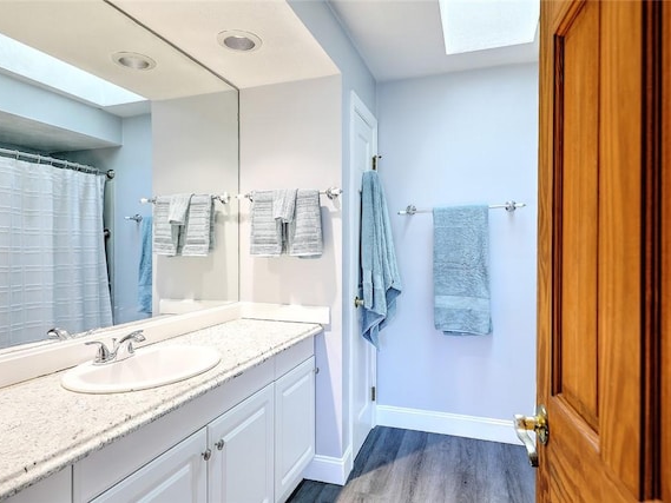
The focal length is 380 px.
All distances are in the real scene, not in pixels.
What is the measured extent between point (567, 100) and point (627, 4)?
252mm

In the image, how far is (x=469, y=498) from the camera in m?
1.97

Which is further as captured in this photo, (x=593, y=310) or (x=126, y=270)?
(x=126, y=270)

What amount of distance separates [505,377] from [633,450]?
7.61 ft

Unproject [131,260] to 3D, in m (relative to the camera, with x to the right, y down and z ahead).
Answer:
(-0.89, 0.04, 1.64)

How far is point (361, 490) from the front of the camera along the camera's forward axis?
2021 millimetres

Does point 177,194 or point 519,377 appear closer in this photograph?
point 177,194

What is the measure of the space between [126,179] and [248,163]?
776 mm

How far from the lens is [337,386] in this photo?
210cm

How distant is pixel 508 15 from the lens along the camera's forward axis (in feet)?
6.96

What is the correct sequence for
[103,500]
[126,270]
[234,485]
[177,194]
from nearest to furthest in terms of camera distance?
[103,500], [234,485], [126,270], [177,194]

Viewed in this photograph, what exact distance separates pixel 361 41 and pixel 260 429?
2.14 m

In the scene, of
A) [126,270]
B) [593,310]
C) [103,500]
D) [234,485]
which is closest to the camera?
[593,310]

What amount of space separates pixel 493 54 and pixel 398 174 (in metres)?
0.95

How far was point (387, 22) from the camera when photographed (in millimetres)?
2040

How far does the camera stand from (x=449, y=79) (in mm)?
2650

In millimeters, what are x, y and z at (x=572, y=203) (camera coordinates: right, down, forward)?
(436, -89, 696)

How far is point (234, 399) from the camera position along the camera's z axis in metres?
1.39

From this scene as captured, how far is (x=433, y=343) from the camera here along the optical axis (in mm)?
2694

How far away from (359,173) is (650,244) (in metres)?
2.05

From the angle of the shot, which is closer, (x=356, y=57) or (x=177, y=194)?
(x=177, y=194)

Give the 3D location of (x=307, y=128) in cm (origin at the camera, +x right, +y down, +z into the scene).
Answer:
(-16, -69, 212)

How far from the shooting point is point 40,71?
1314 mm
